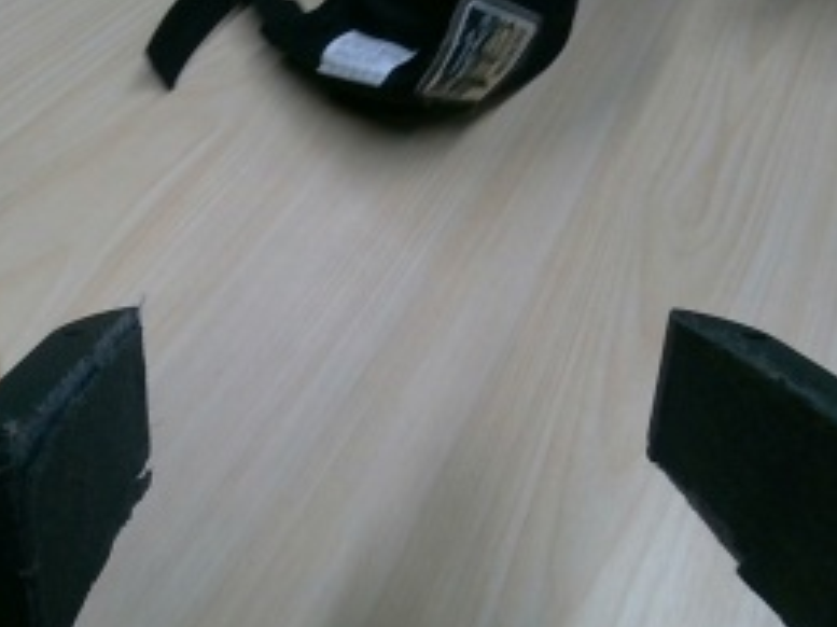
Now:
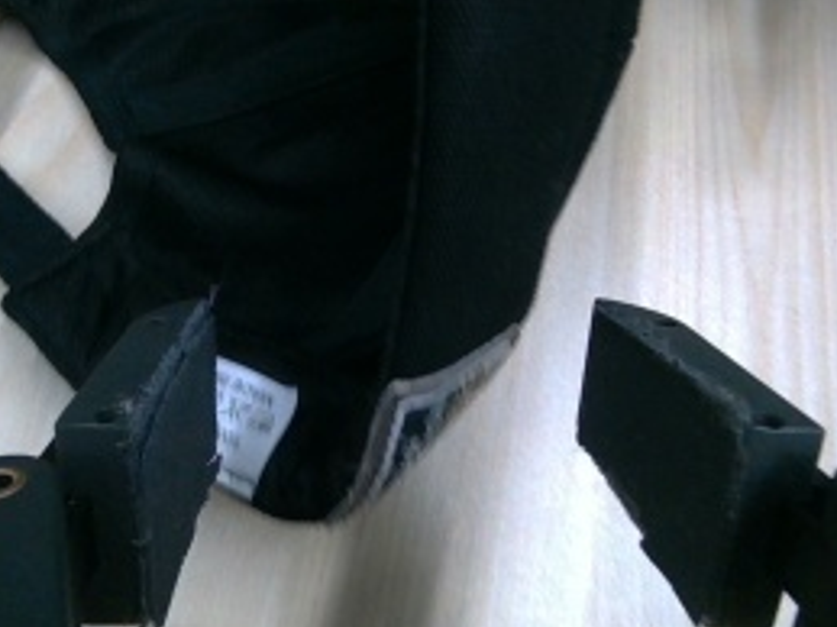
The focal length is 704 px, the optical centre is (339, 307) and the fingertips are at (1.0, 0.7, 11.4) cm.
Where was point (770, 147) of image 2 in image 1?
[764, 64]
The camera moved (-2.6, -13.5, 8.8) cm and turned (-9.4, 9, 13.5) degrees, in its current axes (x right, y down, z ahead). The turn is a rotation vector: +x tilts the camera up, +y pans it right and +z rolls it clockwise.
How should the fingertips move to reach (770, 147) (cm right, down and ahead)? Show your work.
In image 1: (764, 64)
Lens distortion: small
With the camera's turn undone = (764, 64) rotated by (9.4, -9, -13.5) degrees = (573, -133)
Disparity in y = -133 - 147 = -280 px
Pixels from centre = -133 - 307 = -440 px
Depth = (focal length × move down - pixels from centre × move ahead) / disparity = (704 × (-13.5) - (-440) × 8.8) / (-280) = (-9504 - (-3872)) / (-280) = -5632 / (-280) = 20.1 cm
Right of the camera = (x - centre x) × depth / focal length = (770 - 339) × 20.1 / 704 = 12.3 cm
Down from the camera = (y - centre y) × depth / focal length = (147 - 307) × 20.1 / 704 = -4.6 cm
From the fingertips = (right, down, depth) - fingertips = (12.3, -4.6, 20.1) - (1.0, 0.7, 11.4) = (11.3, -5.3, 8.7) cm
Between the fingers? no
